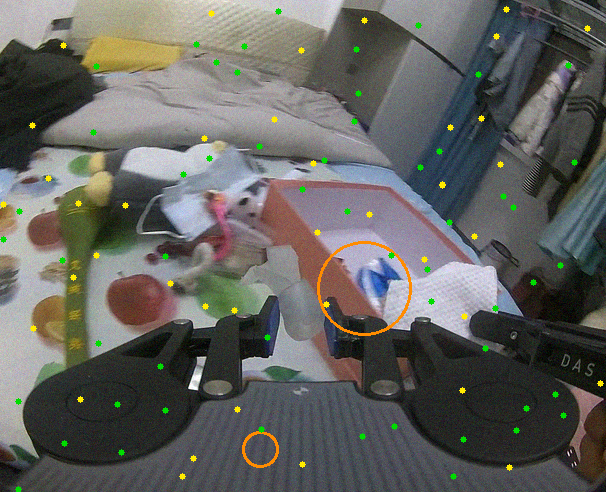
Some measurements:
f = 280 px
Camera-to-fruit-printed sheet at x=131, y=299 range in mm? 318
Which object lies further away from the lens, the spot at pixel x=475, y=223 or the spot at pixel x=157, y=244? spot at pixel x=475, y=223
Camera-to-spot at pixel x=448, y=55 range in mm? 1677
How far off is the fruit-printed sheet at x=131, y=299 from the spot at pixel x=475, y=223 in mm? 2576
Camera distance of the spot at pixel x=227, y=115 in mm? 708
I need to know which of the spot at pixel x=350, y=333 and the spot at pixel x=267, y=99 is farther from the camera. spot at pixel x=267, y=99
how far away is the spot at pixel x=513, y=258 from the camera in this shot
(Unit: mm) 1791
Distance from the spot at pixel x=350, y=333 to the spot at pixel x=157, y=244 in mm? 392
